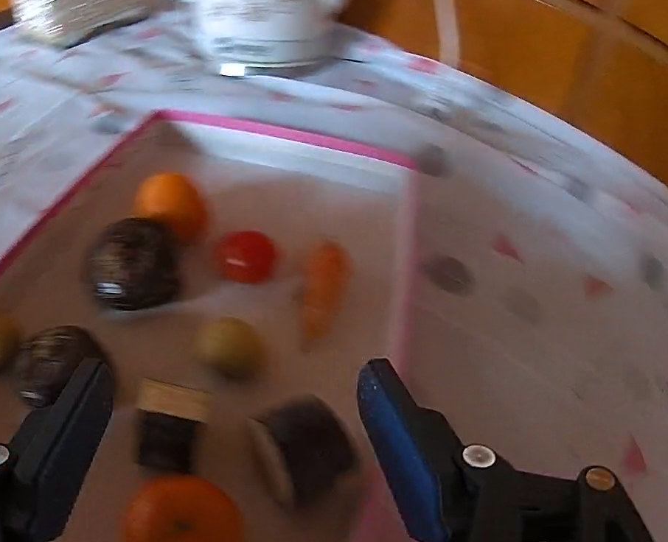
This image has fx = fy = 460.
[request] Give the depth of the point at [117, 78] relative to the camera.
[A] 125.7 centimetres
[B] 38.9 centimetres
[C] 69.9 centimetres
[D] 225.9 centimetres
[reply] [B]
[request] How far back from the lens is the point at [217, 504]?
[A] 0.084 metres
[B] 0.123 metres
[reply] [B]
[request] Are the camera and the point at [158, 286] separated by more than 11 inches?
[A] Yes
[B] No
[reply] [B]
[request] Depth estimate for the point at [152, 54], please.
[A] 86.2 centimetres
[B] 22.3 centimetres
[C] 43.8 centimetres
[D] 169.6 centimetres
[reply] [C]
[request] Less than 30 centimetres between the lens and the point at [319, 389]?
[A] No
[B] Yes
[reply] [B]
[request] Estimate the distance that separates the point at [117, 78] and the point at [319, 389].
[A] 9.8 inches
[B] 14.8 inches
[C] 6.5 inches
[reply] [B]
